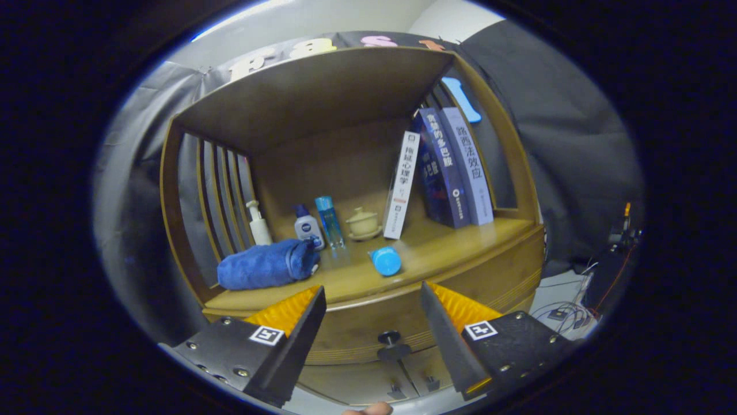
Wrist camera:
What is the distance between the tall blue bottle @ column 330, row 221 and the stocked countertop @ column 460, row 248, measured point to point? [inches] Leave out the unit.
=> 12.1
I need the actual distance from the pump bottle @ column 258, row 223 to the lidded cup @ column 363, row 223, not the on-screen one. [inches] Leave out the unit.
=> 10.3
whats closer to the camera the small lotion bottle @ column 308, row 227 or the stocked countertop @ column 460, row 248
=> stocked countertop
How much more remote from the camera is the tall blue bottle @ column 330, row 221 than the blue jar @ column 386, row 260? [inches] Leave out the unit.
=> 9.1
